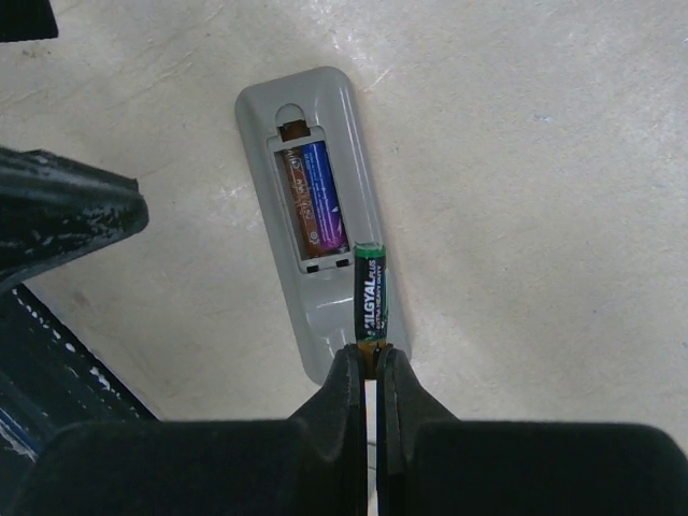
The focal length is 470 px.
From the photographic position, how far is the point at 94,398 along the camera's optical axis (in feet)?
0.829

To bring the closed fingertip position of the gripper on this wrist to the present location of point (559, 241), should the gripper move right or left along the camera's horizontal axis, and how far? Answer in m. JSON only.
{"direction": "right", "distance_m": 0.082}

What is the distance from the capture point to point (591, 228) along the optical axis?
7.45 inches

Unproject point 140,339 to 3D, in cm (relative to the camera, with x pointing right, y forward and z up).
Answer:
(-10.2, 24.3, -4.1)

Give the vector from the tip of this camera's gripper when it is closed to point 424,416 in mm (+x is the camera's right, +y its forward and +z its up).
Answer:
(5, -64, -1)

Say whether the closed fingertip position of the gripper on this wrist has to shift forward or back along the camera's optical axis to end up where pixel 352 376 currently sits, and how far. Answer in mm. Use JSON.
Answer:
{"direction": "back", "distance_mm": 39}

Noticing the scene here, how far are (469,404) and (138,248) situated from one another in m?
0.175

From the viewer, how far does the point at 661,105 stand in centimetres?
17.4

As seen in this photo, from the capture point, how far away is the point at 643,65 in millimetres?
173

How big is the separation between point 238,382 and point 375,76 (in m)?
0.158

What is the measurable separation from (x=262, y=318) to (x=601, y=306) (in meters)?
0.155

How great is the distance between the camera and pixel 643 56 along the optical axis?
0.172 metres

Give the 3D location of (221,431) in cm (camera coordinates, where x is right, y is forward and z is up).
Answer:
(-0.9, 3.4, -1.2)

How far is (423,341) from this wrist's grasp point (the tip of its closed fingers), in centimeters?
7.3

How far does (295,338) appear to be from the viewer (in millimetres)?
226

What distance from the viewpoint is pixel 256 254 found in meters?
0.220

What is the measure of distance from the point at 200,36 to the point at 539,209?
16.1 cm

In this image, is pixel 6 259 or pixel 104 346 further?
pixel 104 346

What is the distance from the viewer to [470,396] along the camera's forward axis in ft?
0.707

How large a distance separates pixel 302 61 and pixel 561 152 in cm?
11.4

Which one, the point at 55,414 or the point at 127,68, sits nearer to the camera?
the point at 127,68

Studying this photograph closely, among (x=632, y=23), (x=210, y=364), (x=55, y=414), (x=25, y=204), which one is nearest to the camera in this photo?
(x=25, y=204)

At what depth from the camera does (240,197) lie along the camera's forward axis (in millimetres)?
216

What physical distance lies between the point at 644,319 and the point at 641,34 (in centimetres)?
11.6

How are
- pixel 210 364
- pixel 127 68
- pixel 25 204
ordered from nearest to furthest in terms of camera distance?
pixel 25 204, pixel 127 68, pixel 210 364

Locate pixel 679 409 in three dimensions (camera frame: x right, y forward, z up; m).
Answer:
(0.152, 0.197, -0.069)
